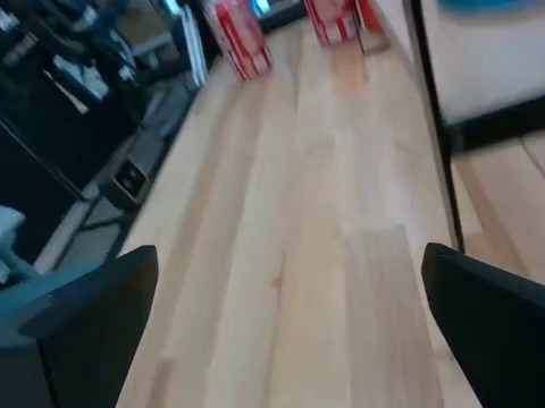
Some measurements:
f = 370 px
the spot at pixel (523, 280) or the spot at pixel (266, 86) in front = spot at pixel (523, 280)
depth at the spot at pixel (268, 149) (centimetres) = 42
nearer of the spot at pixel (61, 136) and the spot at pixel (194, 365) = spot at pixel (194, 365)
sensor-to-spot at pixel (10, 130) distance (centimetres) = 162
